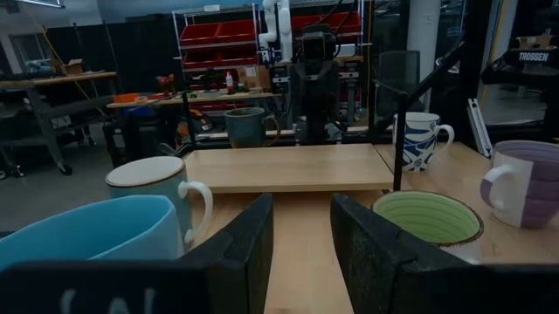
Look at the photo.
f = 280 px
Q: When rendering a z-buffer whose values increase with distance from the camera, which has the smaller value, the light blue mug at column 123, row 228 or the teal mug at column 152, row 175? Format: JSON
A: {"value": "the light blue mug"}
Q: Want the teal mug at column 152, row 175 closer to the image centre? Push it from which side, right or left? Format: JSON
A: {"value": "left"}
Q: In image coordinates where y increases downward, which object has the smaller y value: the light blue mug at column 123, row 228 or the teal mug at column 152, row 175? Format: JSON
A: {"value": "the teal mug"}
